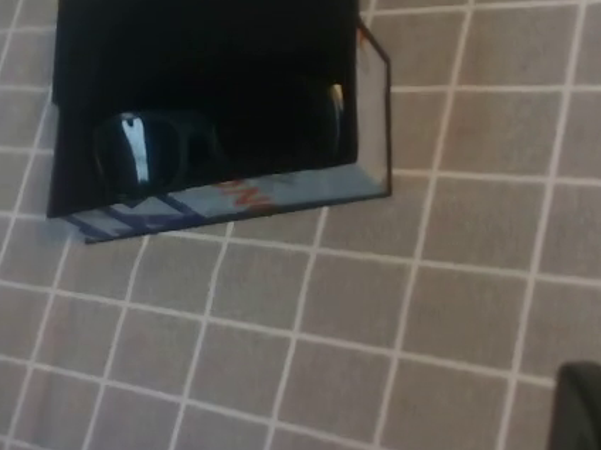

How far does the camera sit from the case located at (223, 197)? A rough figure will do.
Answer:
~39 centimeters
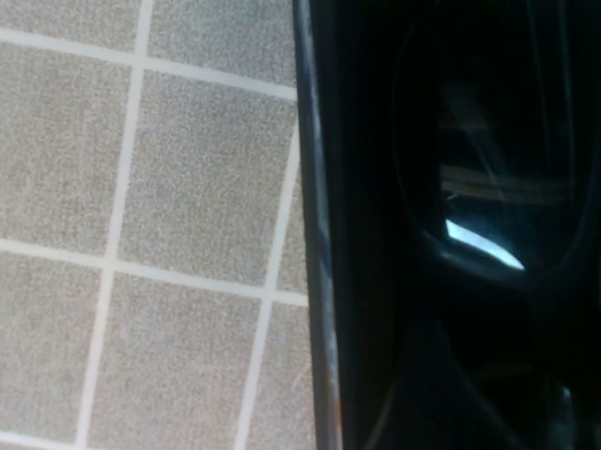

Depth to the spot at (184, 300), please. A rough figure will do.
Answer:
~14 centimeters
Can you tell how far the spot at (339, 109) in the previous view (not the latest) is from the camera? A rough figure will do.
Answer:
~36 centimeters
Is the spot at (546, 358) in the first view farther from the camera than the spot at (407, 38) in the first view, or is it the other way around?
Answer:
the spot at (407, 38) in the first view
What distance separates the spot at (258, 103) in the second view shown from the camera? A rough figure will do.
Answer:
~13 centimeters
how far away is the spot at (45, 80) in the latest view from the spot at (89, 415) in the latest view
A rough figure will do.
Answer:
~8 centimeters
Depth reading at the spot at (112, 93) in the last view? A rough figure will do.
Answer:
~13 centimeters
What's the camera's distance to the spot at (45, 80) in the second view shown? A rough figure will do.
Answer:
~13 centimeters
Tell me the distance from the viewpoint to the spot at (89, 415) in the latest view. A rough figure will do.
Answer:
~14 centimeters
